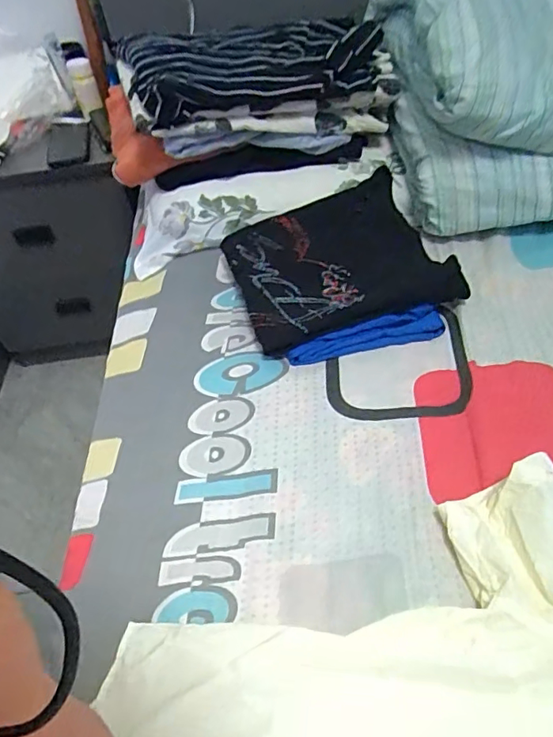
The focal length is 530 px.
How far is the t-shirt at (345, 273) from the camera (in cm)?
74.0
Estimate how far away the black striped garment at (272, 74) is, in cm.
80.8
